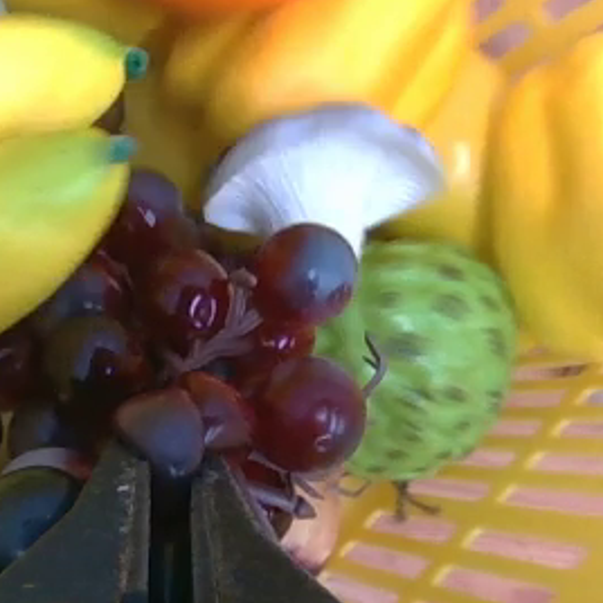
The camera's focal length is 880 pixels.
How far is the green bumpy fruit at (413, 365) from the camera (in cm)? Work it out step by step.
Real size ~ 7.3 cm
Edge pixels: (400, 483), (427, 243)
Apparent size = sqrt((427 - 400)**2 + (483 - 243)**2) = 242 px
Depth = focal length * real size / apparent size = 880 * 7.3 / 242 = 26.5 cm
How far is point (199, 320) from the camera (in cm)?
16.6
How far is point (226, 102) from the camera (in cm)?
23.7
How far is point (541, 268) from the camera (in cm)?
25.6
